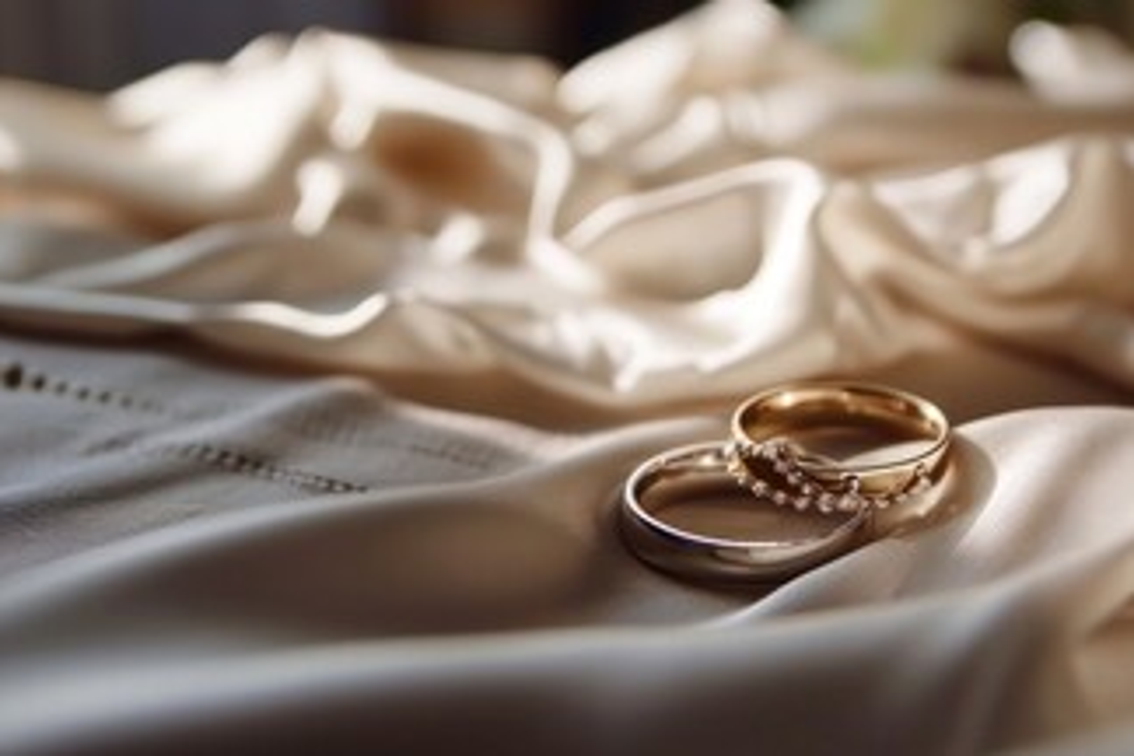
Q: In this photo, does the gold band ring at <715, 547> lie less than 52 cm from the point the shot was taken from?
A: yes
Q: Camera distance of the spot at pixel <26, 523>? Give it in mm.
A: 232 mm
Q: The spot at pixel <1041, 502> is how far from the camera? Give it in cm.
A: 22.8 cm
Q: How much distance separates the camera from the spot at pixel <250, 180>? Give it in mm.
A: 330 mm
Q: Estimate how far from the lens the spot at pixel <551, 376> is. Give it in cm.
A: 26.8 cm
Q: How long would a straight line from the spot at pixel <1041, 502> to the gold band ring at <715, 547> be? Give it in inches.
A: 1.1 in
